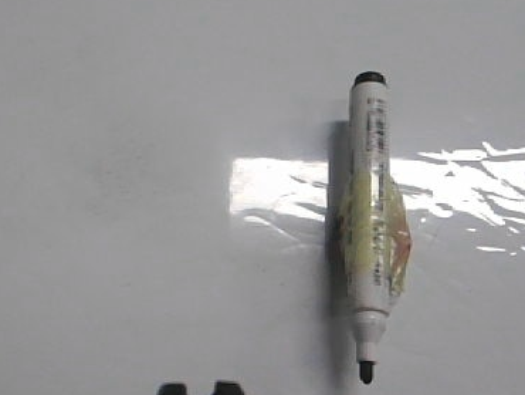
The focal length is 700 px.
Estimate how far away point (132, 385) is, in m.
0.27
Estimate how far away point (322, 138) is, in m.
0.31
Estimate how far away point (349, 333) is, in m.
0.28
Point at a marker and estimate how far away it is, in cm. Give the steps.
Pixel: (371, 283)
Edges: (368, 71), (368, 381)
Size in pixels = 381 - 71 = 310 px
True size ≈ 12.4 cm
Depth = focal length · true size / size in pixels = 700 · 12.4 / 310 = 28.0 cm
